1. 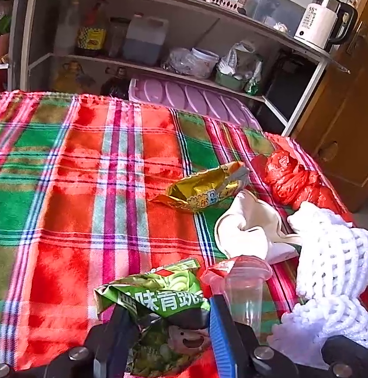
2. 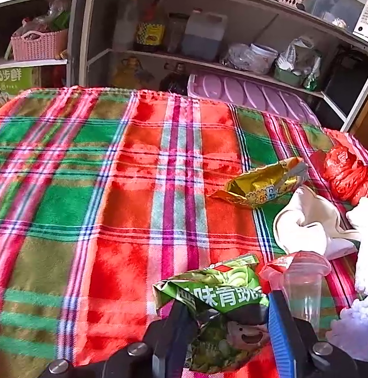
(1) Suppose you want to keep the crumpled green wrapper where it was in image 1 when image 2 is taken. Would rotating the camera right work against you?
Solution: no
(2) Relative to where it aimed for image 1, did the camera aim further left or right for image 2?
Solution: left
